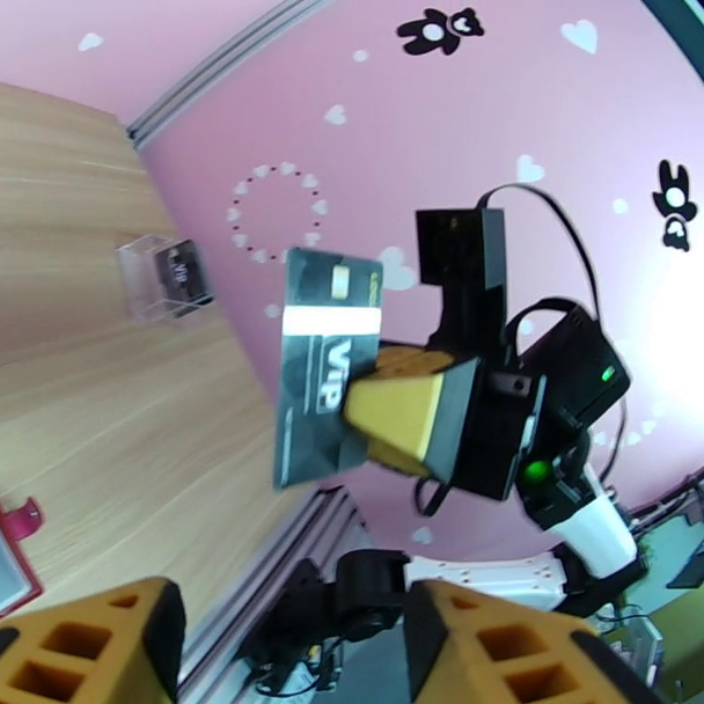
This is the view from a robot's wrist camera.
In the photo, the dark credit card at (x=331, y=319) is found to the right of the gripper.
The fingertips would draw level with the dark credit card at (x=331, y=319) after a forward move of 4 inches.
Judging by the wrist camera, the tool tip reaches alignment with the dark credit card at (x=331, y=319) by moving up.
